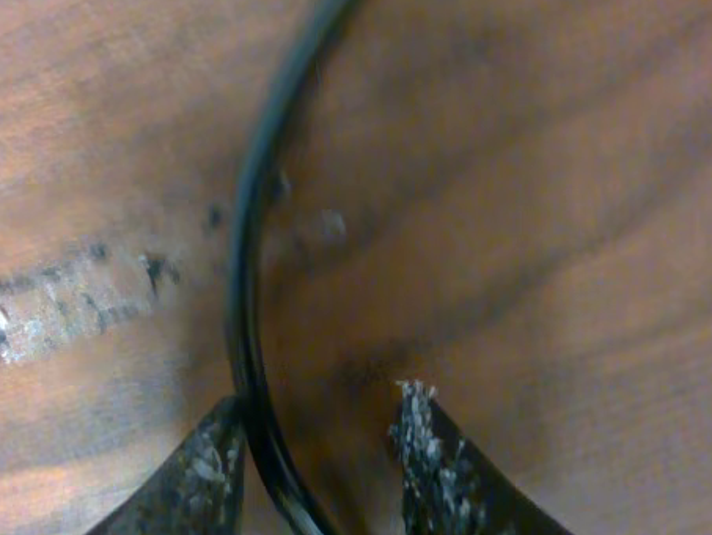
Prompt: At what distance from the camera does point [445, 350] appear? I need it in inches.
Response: It's 4 inches away.

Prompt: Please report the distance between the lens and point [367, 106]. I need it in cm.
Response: It's roughly 10 centimeters from the lens.

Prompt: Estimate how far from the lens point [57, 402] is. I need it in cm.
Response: Roughly 10 centimeters from the viewpoint.

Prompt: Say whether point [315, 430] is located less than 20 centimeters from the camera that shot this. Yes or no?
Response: Yes.

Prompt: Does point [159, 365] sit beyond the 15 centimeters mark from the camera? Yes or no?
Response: No.

